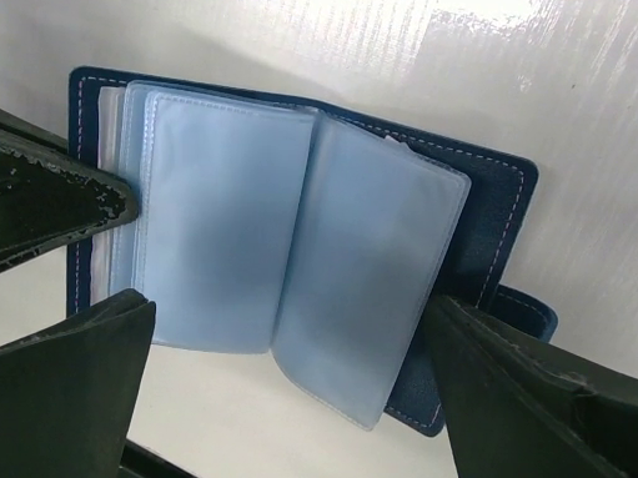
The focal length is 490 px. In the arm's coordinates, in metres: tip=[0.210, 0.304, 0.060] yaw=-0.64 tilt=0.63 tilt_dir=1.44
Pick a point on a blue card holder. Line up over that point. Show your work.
Blue card holder: at (502, 177)
Spot straight below the gripper: (307, 283)
Gap right in the image ≈ 0.057 m
Gap up in the image ≈ 0.040 m
Image right, in the arm's axes = (cos(yaw), sin(yaw)) = (cos(-0.64), sin(-0.64)) = (0.802, -0.597)
Image up, in the arm's axes = (-sin(yaw), cos(yaw)) = (0.597, 0.802)
Move = gap right × image right + gap up × image up = 0.057 × (0.802, -0.597) + 0.040 × (0.597, 0.802) = (0.070, -0.002) m
Goal = tip + move = (0.210, 0.304) + (0.070, -0.002) = (0.280, 0.302) m
Distance to move = √(0.070² + (-0.002)²) = 0.070 m
Lined up before moving (within 0.02 m)? 0.070 ≥ 0.02, so no
